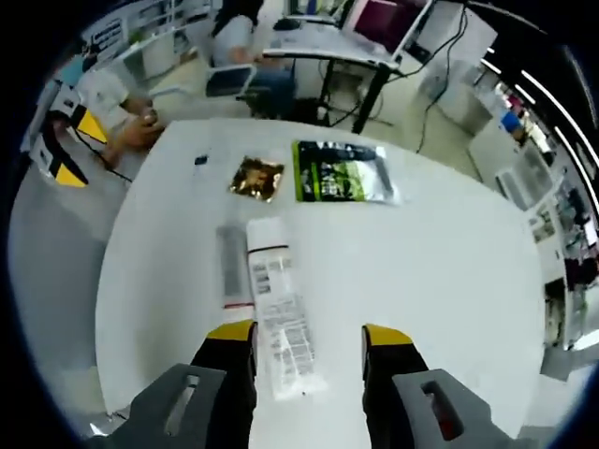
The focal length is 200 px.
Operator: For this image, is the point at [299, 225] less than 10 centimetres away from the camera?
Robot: no
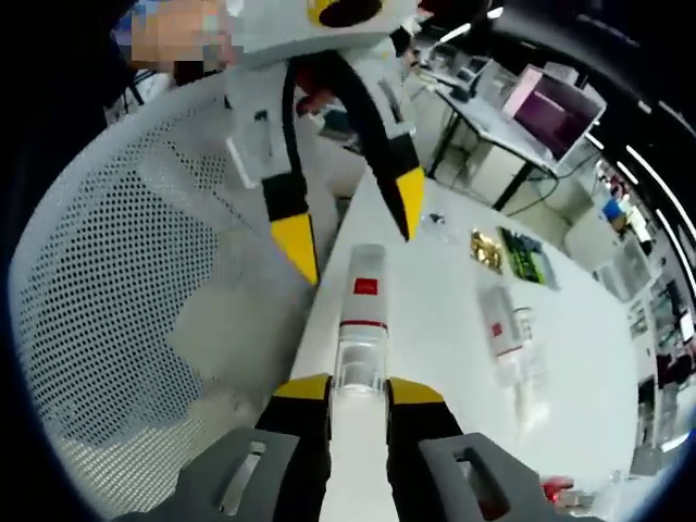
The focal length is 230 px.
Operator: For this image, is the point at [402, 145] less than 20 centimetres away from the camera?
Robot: yes
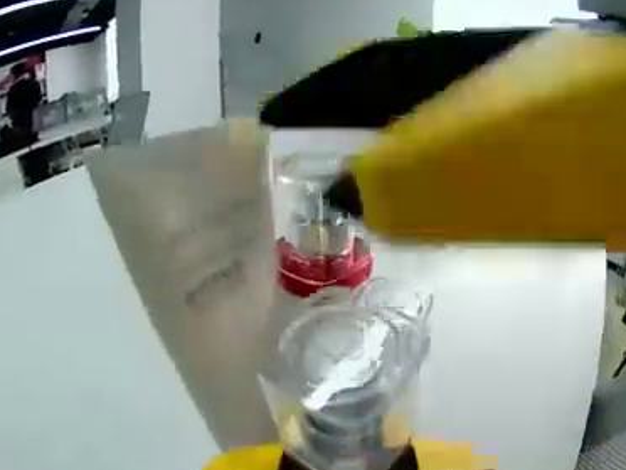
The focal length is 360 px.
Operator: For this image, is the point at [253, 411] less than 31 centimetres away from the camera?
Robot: yes
